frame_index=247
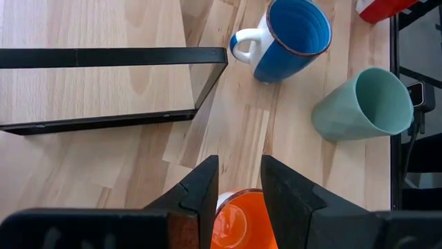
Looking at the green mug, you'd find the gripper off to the left in this shot.
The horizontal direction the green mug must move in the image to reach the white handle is left.
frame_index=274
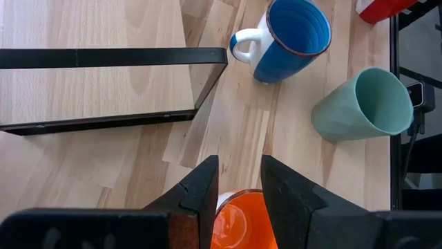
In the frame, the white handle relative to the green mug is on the left.
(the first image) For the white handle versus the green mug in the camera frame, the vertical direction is up.
